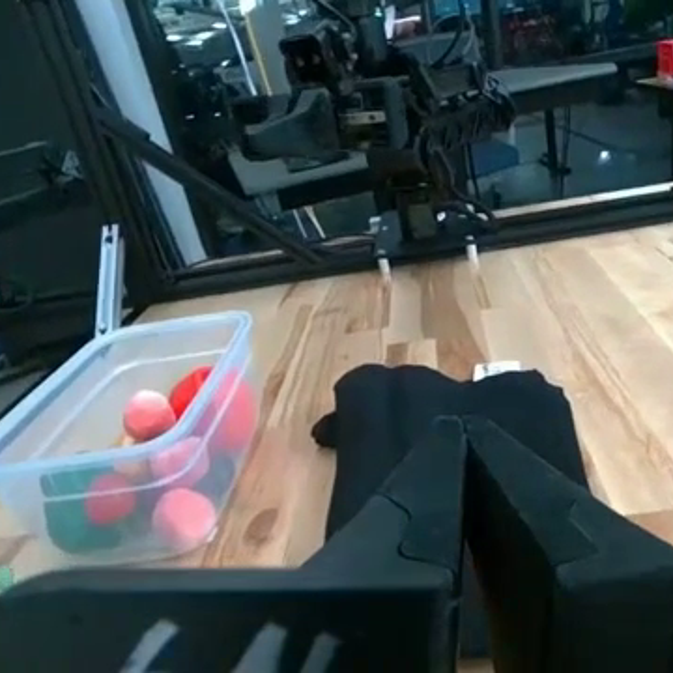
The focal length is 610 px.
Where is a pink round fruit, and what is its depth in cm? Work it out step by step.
Position in the image: (180, 466)
Endpoints: (155, 479), (206, 452)
Size in the image = √((206 − 155)² + (479 − 452)²) = 58 px
Physical size ≈ 3.2 cm
Depth = focal length × physical size / size in the image = 610 × 3.2 / 58 = 33.7 cm
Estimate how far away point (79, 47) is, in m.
0.669
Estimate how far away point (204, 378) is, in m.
0.412
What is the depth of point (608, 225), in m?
0.755
